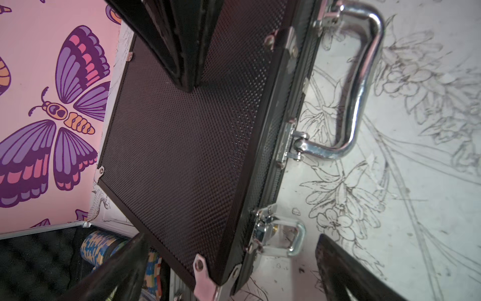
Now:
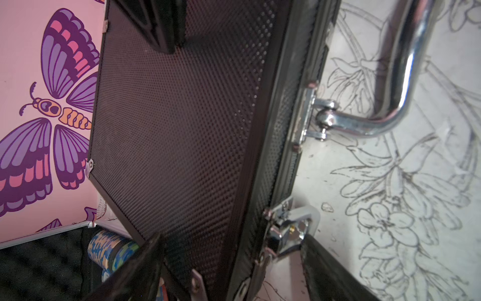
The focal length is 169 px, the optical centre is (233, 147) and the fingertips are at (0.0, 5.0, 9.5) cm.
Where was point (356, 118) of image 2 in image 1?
[321, 146]
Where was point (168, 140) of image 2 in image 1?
[183, 153]
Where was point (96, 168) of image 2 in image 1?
[107, 174]
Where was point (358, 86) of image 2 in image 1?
[320, 123]
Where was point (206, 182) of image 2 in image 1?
[213, 186]
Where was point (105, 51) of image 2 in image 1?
[127, 75]
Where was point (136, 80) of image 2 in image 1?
[155, 103]
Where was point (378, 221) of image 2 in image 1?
[330, 222]
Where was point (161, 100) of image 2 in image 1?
[178, 122]
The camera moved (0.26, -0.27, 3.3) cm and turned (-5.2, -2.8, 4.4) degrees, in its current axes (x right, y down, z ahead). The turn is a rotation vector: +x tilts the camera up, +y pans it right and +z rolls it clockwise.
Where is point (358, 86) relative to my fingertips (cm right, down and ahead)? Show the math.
Same point in image 1: (320, 123)
Lens distortion: small
With the camera's turn undone = (320, 123) rotated by (5.2, 2.8, -4.4) degrees = (330, 99)
Shift in x = 330 - 358 = -28 px
Pixels from centre = 330 - 233 = 97 px
Depth = (focal length * move right - pixels from centre * move ahead) / shift = (169 * 0.26 - 97 * 3.3) / (-28) = (43.94 - 320.1) / (-28) = -276.16 / (-28) = 9.9 cm
Right of the camera ≈ 7.3 cm
Down from the camera ≈ -3.3 cm
Offset = (right, down, depth) - fingertips = (7.3, -3.3, 9.9) - (0.0, 5.0, 9.5) = (7.3, -8.3, 0.4) cm
Is that point where the fingertips would close? no
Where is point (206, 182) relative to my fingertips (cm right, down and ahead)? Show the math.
Same point in image 1: (213, 186)
Lens distortion: small, but non-square pixels can throw off triangulation
Estimated depth ≈ 7.8 cm
Right of the camera = (x - centre x) * depth / focal length = (206 - 233) * 7.8 / 169 = -1.2 cm
Down from the camera = (y - centre y) * depth / focal length = (182 - 147) * 7.8 / 169 = 1.6 cm
Offset = (right, down, depth) - fingertips = (-1.2, 1.6, 7.8) - (0.0, 5.0, 9.5) = (-1.2, -3.4, -1.7) cm
Is that point where the fingertips would close? no
